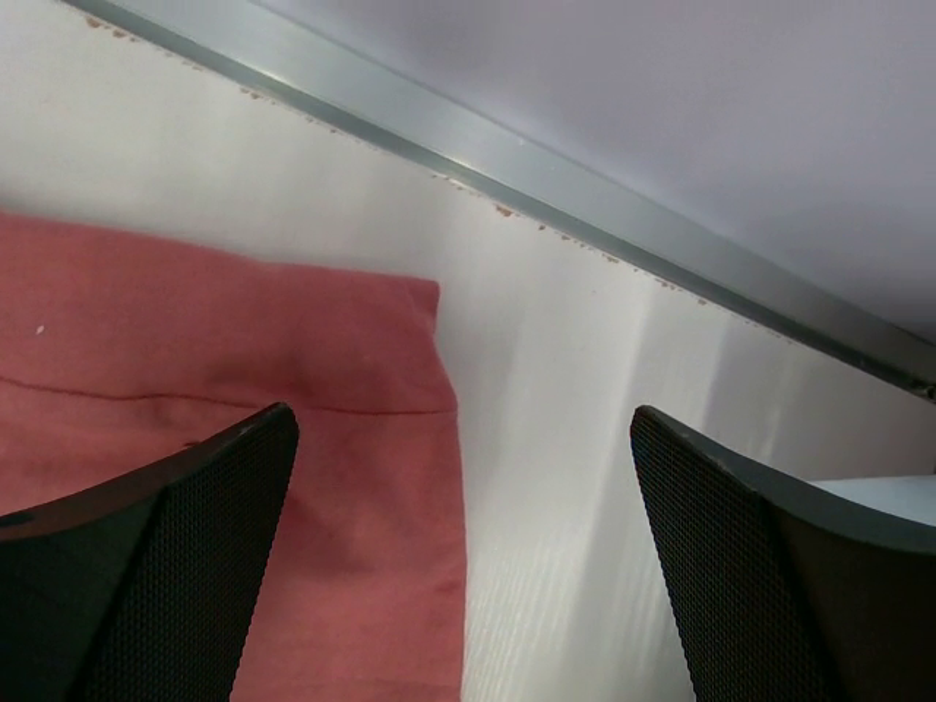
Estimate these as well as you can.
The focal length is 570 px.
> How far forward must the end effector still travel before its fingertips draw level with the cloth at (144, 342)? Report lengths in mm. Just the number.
21
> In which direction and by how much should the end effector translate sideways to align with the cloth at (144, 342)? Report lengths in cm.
left: 8.8
